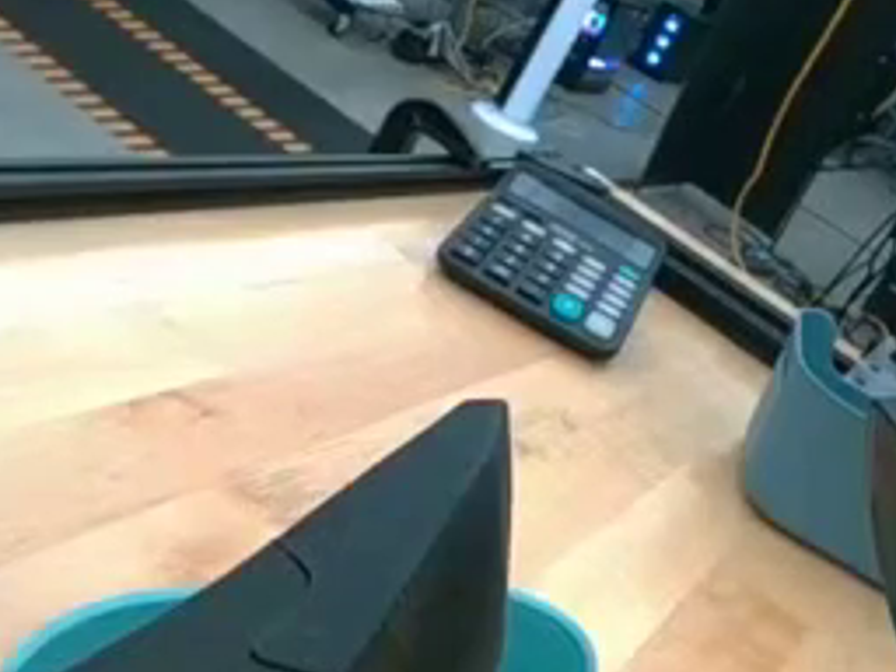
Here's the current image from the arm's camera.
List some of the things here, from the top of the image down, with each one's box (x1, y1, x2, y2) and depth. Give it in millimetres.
1. black calculator: [438, 168, 662, 357]; 698 mm
2. teal plastic object: [742, 308, 882, 588]; 561 mm

